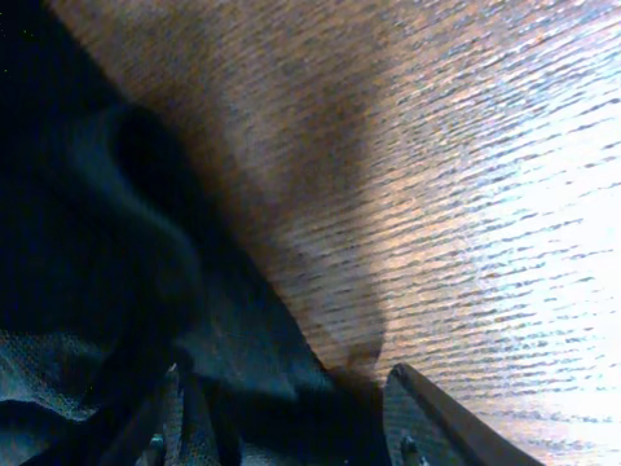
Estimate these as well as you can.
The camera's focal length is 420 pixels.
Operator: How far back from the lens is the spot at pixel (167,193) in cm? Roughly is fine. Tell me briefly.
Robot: Roughly 9 centimetres.
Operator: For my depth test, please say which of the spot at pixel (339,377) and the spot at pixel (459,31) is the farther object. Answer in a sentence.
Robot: My answer is the spot at pixel (339,377).
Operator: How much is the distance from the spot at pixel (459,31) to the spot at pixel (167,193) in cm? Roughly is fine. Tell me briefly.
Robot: About 7 centimetres apart.
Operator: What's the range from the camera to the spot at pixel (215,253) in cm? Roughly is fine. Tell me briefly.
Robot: Somewhere near 10 centimetres.
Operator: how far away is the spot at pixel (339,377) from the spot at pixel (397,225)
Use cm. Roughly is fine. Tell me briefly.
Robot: About 5 centimetres.
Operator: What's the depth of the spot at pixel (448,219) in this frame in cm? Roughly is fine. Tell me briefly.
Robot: Estimated at 9 centimetres.
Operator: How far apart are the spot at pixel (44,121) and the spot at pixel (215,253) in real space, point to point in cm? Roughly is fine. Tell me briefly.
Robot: Roughly 5 centimetres.
